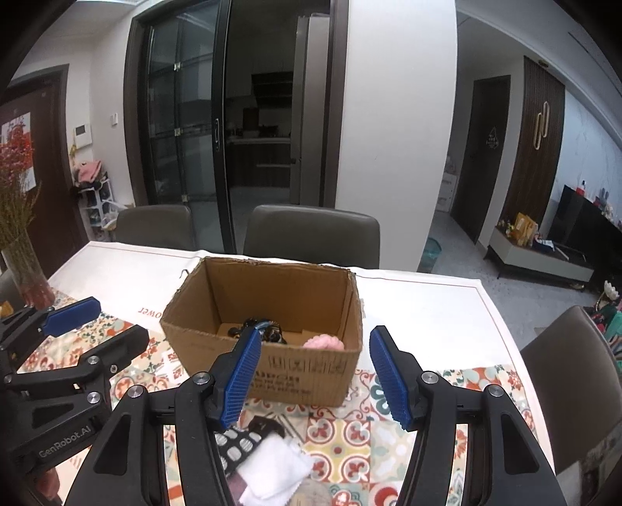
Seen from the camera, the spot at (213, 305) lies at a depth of 39 centimeters.
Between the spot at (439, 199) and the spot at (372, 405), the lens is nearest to the spot at (372, 405).
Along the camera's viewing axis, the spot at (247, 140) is 291 centimeters out.
